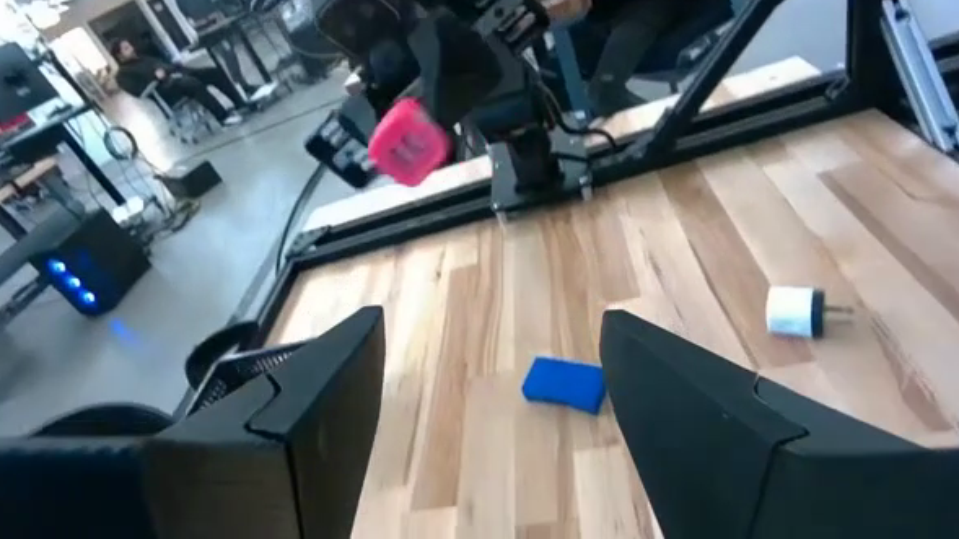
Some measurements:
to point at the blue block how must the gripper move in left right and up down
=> Right by 0.078 m, down by 0.182 m.
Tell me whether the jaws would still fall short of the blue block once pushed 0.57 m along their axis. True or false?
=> False.
